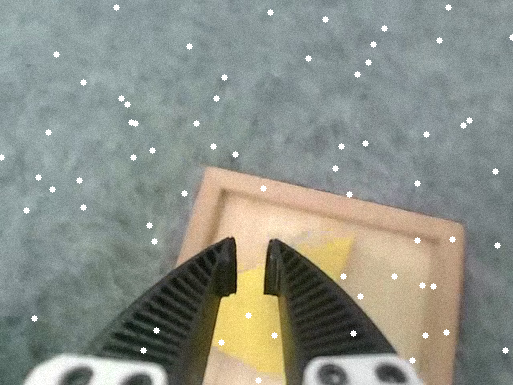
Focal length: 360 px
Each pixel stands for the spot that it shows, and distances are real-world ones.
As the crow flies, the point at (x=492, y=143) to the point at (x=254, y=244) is 13 centimeters.
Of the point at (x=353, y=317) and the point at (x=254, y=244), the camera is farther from the point at (x=254, y=244).
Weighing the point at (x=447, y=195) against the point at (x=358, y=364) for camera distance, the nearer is the point at (x=358, y=364).
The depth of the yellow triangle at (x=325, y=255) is 17 centimeters.
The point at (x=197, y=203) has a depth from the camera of 18 centimeters.
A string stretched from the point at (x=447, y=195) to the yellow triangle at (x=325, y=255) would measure 7 centimeters.
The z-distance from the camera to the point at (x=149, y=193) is 19 centimeters.
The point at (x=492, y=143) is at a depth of 18 centimeters.
